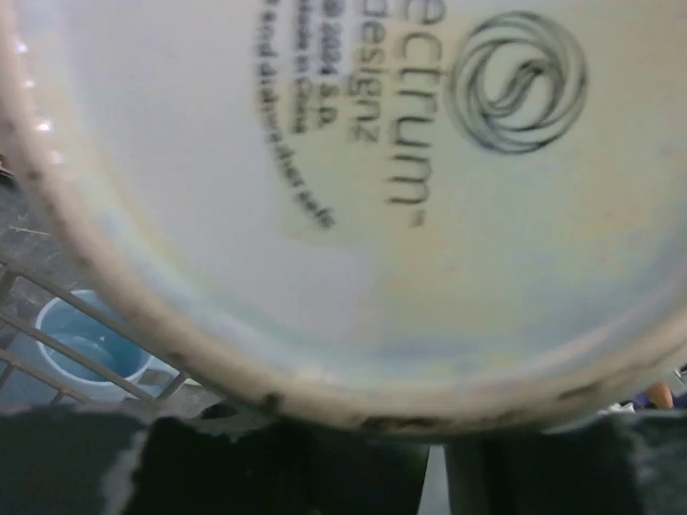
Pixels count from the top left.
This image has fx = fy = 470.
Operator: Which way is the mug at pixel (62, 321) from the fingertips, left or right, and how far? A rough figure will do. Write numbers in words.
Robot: left: twenty-eight centimetres
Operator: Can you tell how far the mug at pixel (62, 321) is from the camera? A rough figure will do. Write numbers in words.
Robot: thirty-nine centimetres
